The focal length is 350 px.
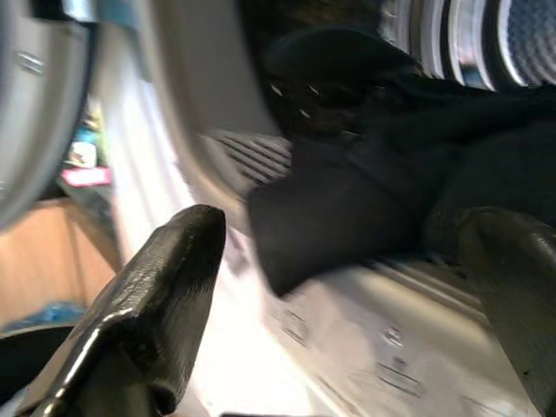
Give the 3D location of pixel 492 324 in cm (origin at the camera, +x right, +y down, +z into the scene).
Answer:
(5.4, 3.1, 8.8)

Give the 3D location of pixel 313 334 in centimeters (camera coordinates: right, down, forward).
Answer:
(1.8, 7.1, 18.9)

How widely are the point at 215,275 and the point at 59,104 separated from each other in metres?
0.21

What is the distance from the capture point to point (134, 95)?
26.9 centimetres

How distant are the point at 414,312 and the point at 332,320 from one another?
4.7cm

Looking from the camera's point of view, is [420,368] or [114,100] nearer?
[420,368]

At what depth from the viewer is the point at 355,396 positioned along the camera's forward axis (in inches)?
6.98

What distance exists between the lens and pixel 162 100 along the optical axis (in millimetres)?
233

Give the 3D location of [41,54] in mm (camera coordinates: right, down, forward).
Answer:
(-151, -93, 216)

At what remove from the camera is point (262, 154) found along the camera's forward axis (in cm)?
21.6

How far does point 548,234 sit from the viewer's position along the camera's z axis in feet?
0.24

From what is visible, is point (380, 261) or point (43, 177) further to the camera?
point (43, 177)

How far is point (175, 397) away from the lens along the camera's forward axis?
0.231 ft

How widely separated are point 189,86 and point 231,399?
0.23 m

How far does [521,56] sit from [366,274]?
1.926 feet

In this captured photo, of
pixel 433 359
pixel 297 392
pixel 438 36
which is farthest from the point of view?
pixel 438 36

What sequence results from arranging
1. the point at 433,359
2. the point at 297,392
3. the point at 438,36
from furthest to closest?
the point at 438,36 → the point at 297,392 → the point at 433,359

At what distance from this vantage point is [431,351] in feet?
0.45

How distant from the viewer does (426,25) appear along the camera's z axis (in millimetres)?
560

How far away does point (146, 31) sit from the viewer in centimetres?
22.1

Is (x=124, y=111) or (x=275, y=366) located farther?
(x=124, y=111)

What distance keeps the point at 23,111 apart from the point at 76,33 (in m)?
0.06

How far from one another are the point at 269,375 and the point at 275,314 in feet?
0.16
